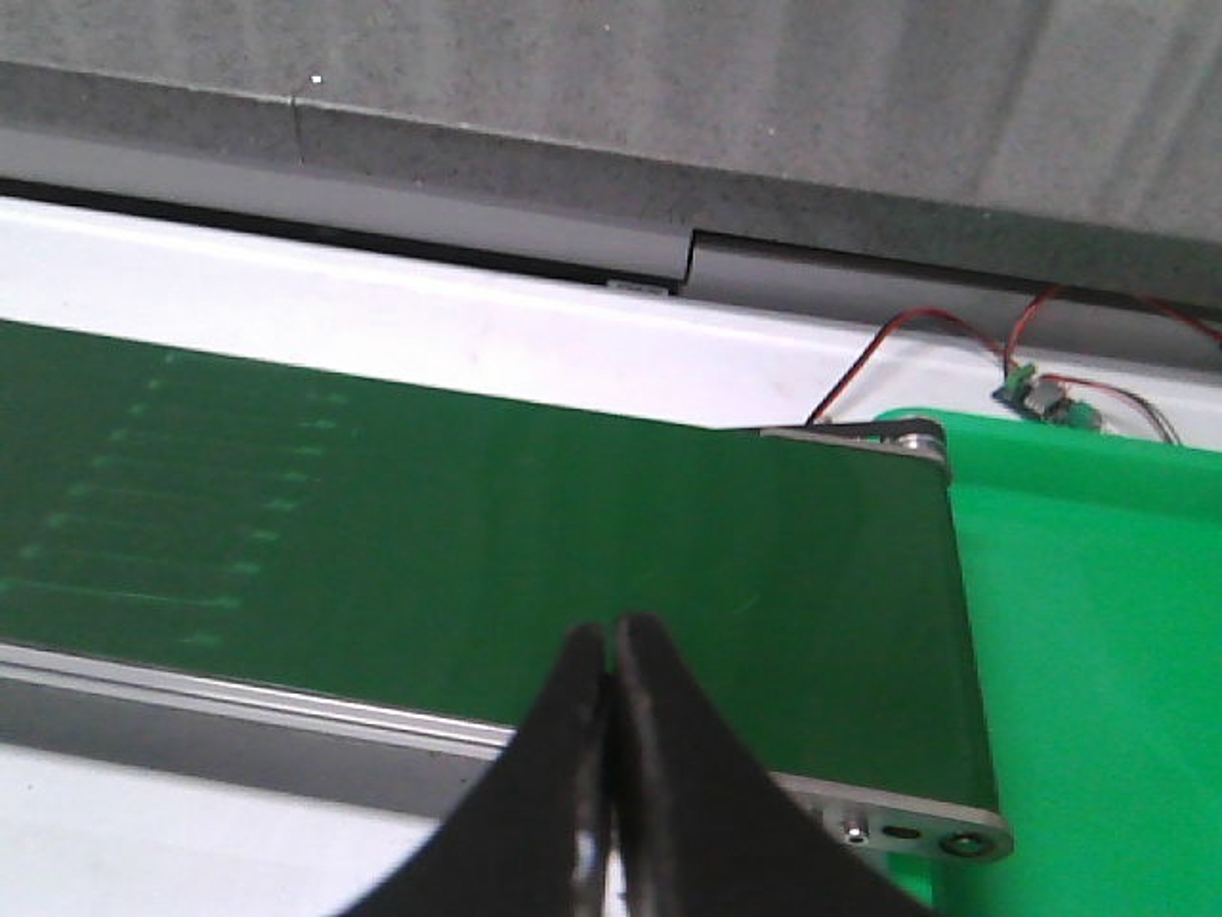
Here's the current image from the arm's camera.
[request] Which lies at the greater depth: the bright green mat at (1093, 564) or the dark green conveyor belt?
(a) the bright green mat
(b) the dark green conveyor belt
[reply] a
